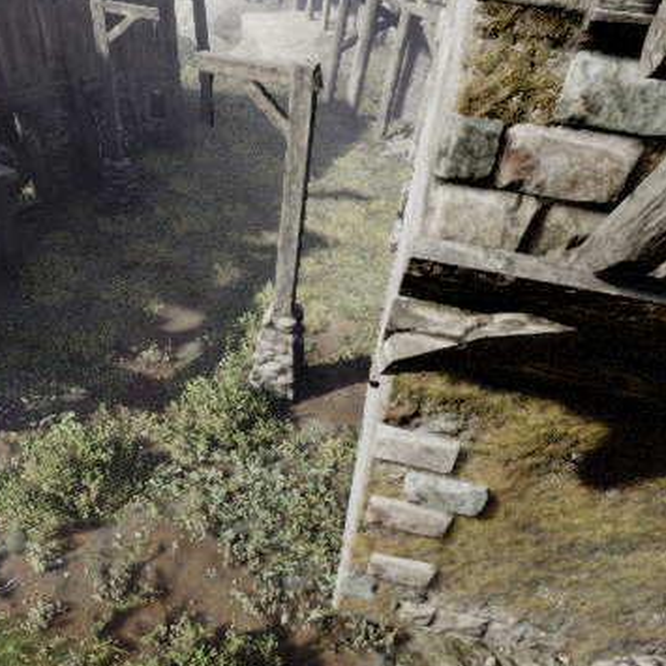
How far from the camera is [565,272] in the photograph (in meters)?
2.82

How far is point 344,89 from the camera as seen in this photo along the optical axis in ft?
94.9

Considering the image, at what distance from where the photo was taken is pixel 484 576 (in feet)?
19.5

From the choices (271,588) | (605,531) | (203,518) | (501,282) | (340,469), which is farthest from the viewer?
(340,469)

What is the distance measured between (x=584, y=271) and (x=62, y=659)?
641 centimetres

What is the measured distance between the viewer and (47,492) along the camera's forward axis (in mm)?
7659

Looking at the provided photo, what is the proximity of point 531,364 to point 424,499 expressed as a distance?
1.96m

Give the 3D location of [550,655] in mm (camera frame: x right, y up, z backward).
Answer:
(2427, -3625, -6534)

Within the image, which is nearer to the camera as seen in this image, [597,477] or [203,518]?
[597,477]

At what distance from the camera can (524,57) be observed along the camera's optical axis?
341 centimetres

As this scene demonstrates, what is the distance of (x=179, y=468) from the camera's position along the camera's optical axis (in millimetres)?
8512

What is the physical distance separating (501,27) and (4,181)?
10152 millimetres

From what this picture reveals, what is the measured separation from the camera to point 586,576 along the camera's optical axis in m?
5.70

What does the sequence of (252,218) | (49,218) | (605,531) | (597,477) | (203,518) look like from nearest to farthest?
(597,477), (605,531), (203,518), (49,218), (252,218)

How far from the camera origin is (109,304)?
12.4 meters

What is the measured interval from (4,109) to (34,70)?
1380mm

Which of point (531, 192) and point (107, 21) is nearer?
point (531, 192)

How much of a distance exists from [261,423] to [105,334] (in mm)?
4348

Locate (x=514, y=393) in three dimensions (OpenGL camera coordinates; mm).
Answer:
(1385, -479, -4634)

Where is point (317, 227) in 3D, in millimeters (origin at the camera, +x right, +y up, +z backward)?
(-428, 2722, -16270)

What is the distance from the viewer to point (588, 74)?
3.38 metres

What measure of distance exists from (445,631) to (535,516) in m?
2.21

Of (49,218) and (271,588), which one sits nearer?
(271,588)
